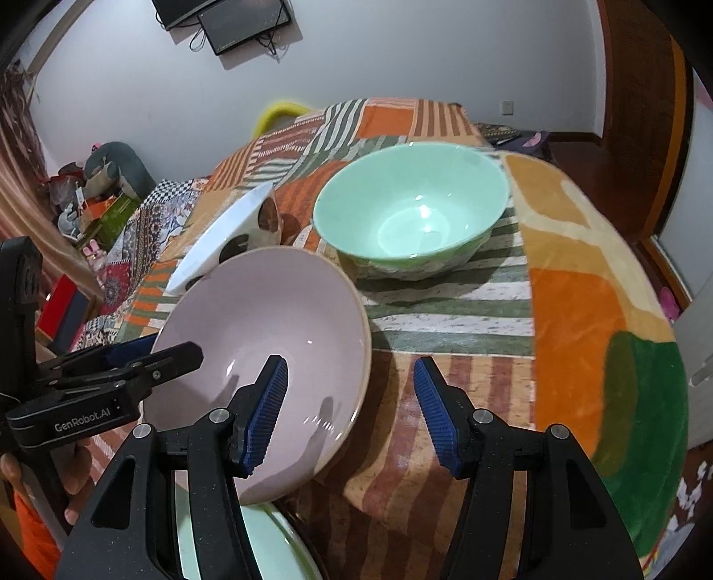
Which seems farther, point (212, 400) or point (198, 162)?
point (198, 162)

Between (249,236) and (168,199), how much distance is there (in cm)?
83.9

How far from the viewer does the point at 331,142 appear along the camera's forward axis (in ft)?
1.62

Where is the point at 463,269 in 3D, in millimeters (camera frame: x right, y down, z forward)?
(78, -19, 175)

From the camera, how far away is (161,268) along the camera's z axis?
0.36 meters

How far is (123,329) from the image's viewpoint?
31.3cm

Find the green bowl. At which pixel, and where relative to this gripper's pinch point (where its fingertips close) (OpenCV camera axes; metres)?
[412, 214], offset (0.054, -0.108, 0.100)

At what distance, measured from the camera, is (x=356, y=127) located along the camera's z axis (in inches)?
19.70

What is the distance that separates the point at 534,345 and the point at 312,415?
0.432 feet

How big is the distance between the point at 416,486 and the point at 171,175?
184.9 centimetres

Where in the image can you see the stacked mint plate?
(268,549)

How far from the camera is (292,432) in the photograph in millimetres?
135

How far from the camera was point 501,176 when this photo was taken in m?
0.16

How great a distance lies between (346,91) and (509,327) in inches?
55.99

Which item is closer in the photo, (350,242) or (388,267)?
(388,267)

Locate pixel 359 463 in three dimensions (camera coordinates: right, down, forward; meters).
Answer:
(0.005, 0.086, 0.125)

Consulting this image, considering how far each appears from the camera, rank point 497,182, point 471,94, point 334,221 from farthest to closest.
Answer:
point 471,94
point 334,221
point 497,182

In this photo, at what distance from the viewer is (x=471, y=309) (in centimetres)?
15.8

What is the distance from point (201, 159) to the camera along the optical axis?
1287 mm
